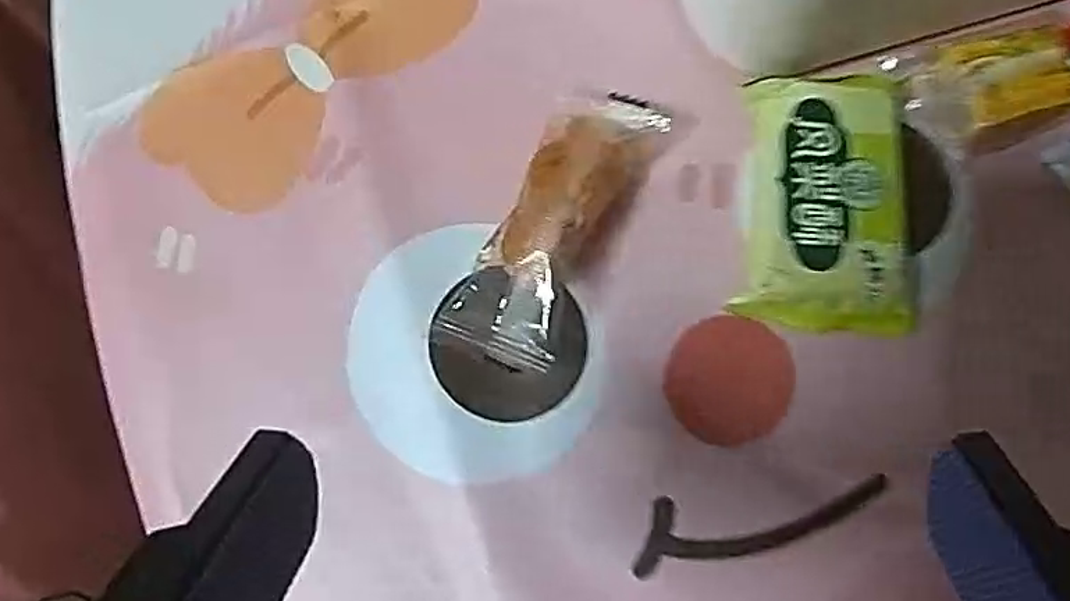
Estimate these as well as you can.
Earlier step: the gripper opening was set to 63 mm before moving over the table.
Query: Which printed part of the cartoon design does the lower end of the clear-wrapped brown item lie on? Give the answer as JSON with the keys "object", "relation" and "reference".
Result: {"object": "clear-wrapped brown item", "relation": "on", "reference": "dark printed circle inside a pale blue circle"}
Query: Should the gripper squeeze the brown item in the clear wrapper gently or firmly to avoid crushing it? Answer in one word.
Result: Gently
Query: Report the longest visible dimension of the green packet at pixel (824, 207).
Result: Roughly 2.7 in at its longest.
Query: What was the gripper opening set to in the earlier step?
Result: 63 mm
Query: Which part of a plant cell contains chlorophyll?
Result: The chloroplasts
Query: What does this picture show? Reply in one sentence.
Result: A gripper's two dark jaws reach over a pink surface printed with a cartoon face, on which several small wrapped items are lying.
